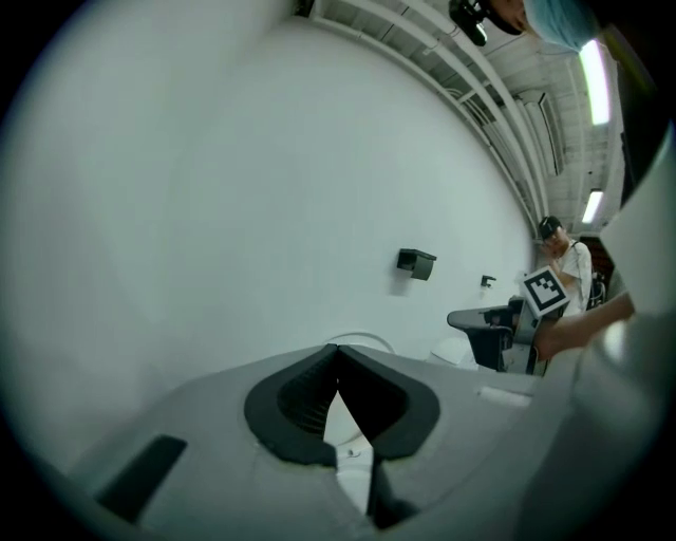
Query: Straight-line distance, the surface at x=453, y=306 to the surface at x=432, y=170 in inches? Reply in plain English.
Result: Just about 38.6 inches.
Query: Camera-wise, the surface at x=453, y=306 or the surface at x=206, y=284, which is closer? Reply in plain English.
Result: Should be the surface at x=206, y=284.
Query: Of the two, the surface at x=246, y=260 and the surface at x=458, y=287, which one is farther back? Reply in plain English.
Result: The surface at x=458, y=287 is the more distant one.
